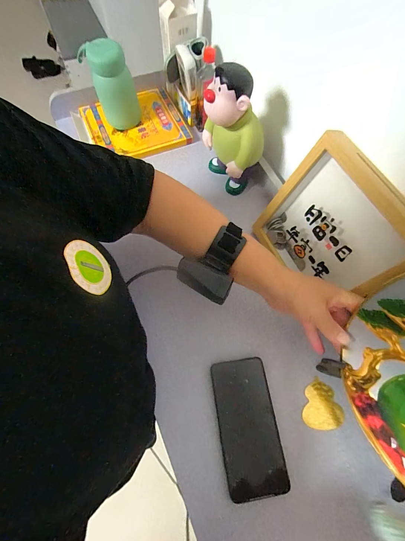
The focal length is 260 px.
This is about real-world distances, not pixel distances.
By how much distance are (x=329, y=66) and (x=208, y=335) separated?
0.718 meters

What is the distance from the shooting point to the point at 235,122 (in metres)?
0.379

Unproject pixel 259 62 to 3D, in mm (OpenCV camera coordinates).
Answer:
(153, -559, 694)

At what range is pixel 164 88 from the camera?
0.596 metres

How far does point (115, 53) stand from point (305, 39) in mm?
401

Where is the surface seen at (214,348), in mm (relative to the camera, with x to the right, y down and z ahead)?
(18, 120, 396)

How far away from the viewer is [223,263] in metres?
0.319

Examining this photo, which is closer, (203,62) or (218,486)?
(218,486)

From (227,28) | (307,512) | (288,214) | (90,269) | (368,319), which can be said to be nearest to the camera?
(90,269)

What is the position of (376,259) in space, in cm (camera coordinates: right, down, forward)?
(21.0, -1.4, 31.2)

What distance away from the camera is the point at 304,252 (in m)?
0.389

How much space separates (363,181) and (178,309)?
0.306 metres

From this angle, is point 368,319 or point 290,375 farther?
point 290,375

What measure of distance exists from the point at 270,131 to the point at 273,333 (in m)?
0.360

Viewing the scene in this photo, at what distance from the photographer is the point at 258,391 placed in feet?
1.178

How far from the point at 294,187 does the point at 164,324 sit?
11.42 inches

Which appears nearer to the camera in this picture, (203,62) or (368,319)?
(368,319)

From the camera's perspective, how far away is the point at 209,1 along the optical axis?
560 millimetres

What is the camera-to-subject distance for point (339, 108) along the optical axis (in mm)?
781

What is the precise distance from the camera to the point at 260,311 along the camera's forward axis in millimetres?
420

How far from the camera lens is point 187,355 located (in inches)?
15.41

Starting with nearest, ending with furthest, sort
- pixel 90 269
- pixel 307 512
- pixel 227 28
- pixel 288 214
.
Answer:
pixel 90 269
pixel 307 512
pixel 288 214
pixel 227 28

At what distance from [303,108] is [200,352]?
790mm
